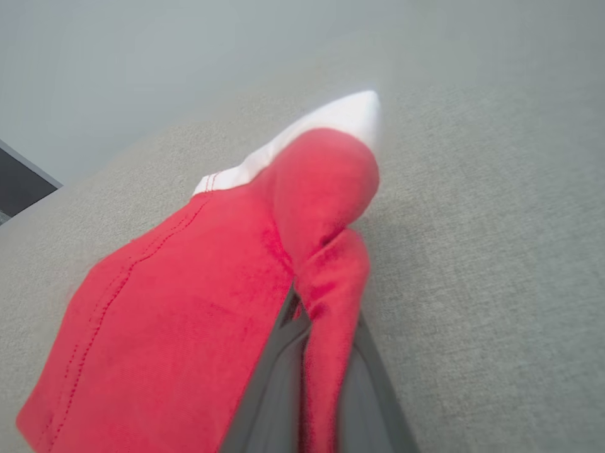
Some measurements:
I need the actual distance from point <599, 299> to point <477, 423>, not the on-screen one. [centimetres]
6.5 cm
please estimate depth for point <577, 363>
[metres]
0.098 m
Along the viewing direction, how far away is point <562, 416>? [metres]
0.091 m
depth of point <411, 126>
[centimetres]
20.7 cm
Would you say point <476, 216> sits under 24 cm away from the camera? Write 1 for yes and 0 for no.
1
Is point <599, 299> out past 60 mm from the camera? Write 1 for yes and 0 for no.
1
